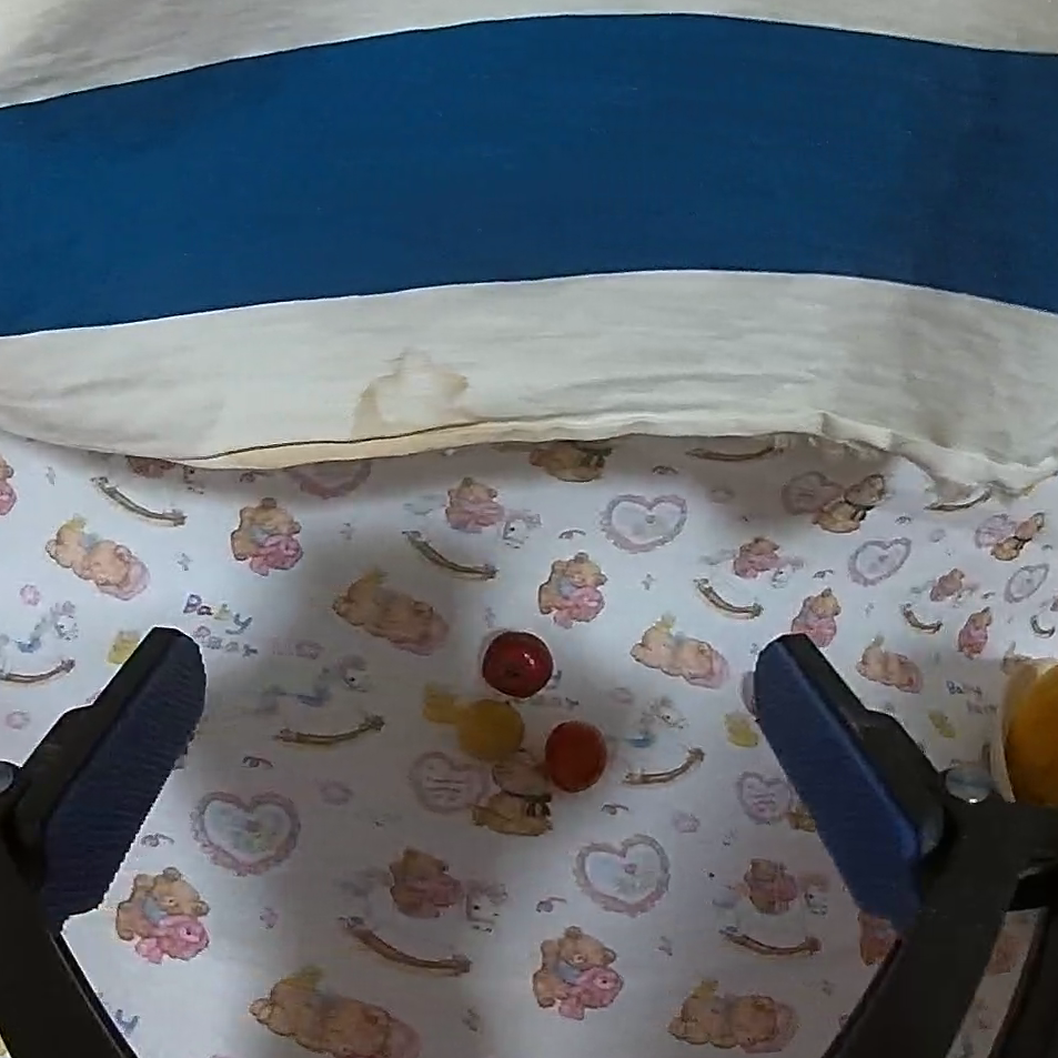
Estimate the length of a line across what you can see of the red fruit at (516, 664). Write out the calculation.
Real size ≈ 2.8 cm
Edge pixels: (483, 656), (552, 673)
Size in pixels = √((552 − 483)² + (673 − 656)²) = 71 px
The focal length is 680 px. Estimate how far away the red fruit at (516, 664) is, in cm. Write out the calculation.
Distance = focal length × real size ÷ size in pixels = 680 × 2.8 ÷ 71 = 26.8 cm
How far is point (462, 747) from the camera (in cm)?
23.7
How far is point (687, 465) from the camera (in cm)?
26.1
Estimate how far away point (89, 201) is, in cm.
14.4
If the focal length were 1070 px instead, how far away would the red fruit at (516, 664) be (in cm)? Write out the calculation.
Distance = focal length × real size ÷ size in pixels = 1070 × 2.8 ÷ 71 = 42.2 cm
